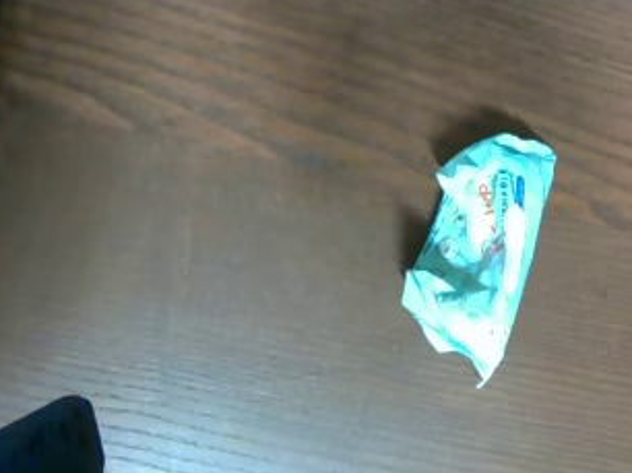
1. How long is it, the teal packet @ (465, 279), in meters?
0.113 m
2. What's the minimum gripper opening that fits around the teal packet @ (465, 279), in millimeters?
51 mm
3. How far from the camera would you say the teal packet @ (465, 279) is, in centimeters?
31.8 cm
